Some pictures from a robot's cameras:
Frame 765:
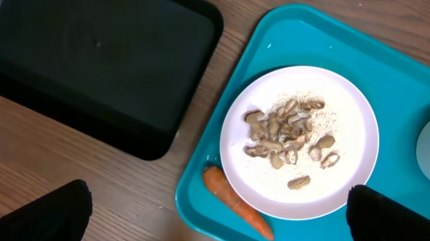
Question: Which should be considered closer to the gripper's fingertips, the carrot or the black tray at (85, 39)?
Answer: the carrot

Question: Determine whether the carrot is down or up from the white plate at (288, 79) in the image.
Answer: down

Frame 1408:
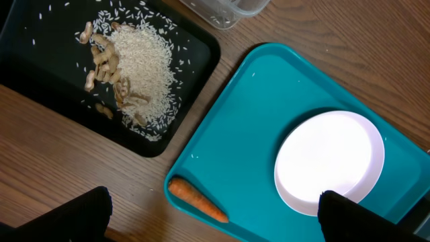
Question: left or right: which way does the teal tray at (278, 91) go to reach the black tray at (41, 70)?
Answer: left

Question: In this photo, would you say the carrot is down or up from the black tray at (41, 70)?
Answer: down

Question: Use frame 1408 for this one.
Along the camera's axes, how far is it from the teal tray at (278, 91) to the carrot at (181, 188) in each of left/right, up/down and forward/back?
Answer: left 14.8 cm; down 15.0 cm; forward 0.9 cm

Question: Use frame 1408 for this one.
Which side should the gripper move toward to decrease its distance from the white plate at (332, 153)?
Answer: right

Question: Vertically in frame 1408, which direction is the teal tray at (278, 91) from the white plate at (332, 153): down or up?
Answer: up

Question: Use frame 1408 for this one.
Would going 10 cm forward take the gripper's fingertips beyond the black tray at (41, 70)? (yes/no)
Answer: no

